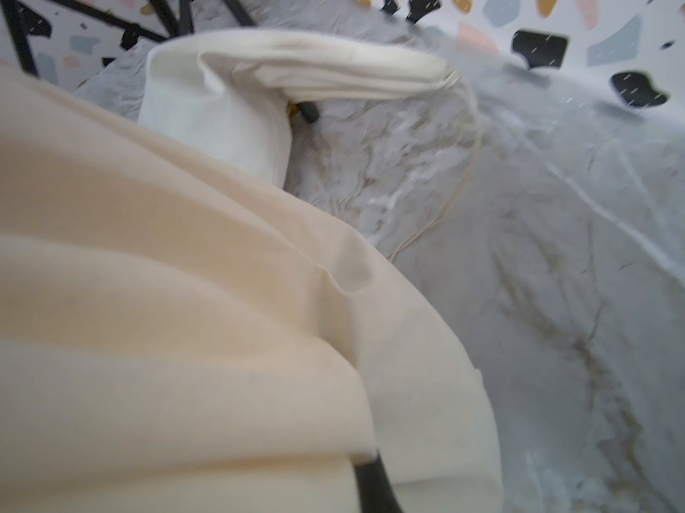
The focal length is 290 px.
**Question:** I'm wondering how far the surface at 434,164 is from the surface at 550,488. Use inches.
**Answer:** Approximately 9.5 inches.

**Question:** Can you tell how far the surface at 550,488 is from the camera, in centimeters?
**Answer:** The depth is 17.8 centimeters.

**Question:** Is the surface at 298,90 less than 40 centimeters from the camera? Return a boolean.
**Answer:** true

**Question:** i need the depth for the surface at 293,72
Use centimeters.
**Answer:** 21.9 centimeters or so.

